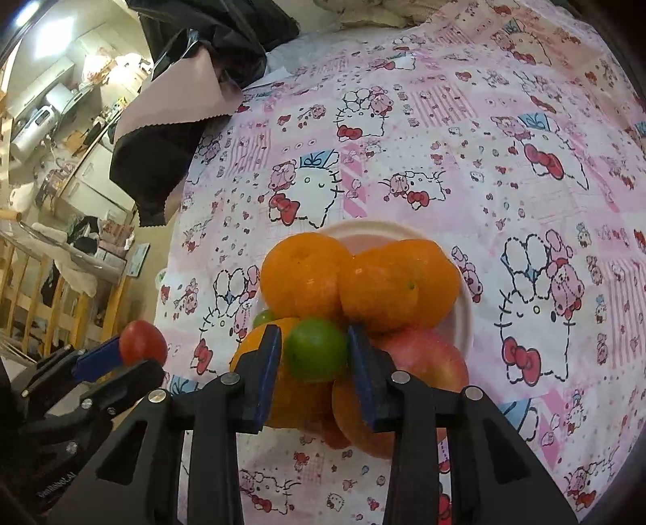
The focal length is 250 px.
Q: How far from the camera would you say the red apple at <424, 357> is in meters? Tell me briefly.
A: It's roughly 0.109 m from the lens.
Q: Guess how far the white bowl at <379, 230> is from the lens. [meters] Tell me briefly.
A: About 0.223 m from the camera.
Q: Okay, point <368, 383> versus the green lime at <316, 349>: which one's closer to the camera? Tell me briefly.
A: Point <368, 383> is closer.
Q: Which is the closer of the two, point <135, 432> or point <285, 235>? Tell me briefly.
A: Point <135, 432> is closer to the camera.
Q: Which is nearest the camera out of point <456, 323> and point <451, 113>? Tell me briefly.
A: Point <456, 323>, it seems.
